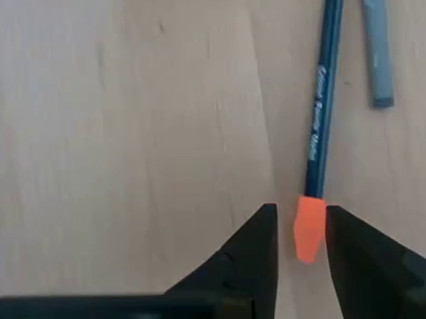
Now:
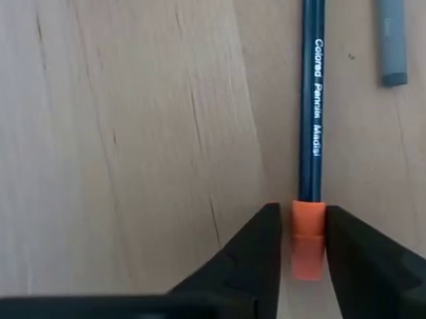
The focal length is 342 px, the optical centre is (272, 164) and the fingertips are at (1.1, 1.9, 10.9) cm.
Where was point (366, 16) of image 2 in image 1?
[360, 51]
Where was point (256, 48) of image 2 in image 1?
[270, 74]
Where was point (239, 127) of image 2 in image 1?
[255, 136]
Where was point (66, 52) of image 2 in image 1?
[121, 74]
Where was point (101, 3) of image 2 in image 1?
[149, 36]
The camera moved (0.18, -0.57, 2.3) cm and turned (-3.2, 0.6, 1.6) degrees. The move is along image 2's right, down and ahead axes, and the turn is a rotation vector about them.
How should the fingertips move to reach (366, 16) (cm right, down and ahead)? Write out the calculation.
In image 1: (360, 51)
Lens distortion: small
Corrected for the turn = (360, 51) rotated by (3.2, -0.6, -1.6) degrees = (354, 27)
Disparity in x = 354 - 366 = -12 px
Pixels from centre = 354 - 272 = 82 px
Depth = (focal length × move right - pixels from centre × move ahead) / disparity = (342 × 0.18 - 82 × 2.3) / (-12) = (61.56 - 188.6) / (-12) = -127.04 / (-12) = 10.6 cm
Right of the camera = (x - centre x) × depth / focal length = (366 - 272) × 10.6 / 342 = 2.9 cm
Down from the camera = (y - centre y) × depth / focal length = (16 - 164) × 10.6 / 342 = -4.6 cm
From the fingertips = (right, down, depth) - fingertips = (2.9, -4.6, 10.6) - (1.1, 1.9, 10.9) = (1.8, -6.5, -0.3) cm
Between the fingers? no
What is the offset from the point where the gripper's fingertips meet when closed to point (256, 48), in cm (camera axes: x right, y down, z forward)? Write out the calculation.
In image 1: (270, 74)
Lens distortion: small
Corrected for the turn = (270, 74) rotated by (3.2, -0.6, -1.6) degrees = (264, 53)
Disparity in x = 264 - 256 = 8 px, too small to triangulate
Depth by eye ≈ 10.2 cm
Right of the camera = (x - centre x) × depth / focal length = (256 - 272) × 10.2 / 342 = -0.5 cm
Down from the camera = (y - centre y) × depth / focal length = (48 - 164) × 10.2 / 342 = -3.5 cm
From the fingertips = (right, down, depth) - fingertips = (-0.5, -3.5, 10.2) - (1.1, 1.9, 10.9) = (-1.6, -5.4, -0.7) cm
Between the fingers? no
